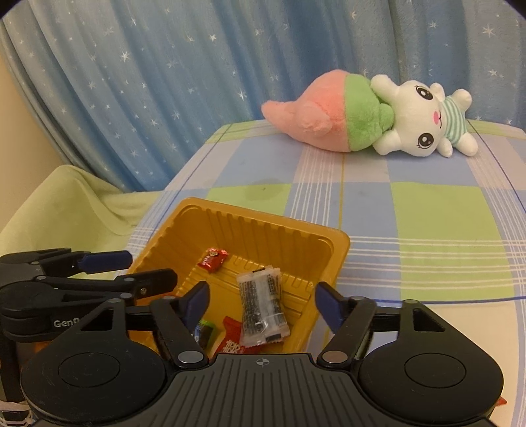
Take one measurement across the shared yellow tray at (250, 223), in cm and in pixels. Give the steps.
Actual size ≈ 14.5 cm
Edges: (218, 341), (251, 209)
Size in pixels = √((251 − 218)² + (341 − 209)²) = 136 px
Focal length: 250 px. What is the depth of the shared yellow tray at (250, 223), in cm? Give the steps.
Distance from the camera = focal length × actual size / size in pixels = 250 × 14.5 / 136 = 26.7 cm
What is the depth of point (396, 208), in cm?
28.0
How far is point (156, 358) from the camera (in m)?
0.054
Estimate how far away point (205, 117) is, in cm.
68.9
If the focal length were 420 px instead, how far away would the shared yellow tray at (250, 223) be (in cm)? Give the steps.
Distance from the camera = focal length × actual size / size in pixels = 420 × 14.5 / 136 = 44.8 cm
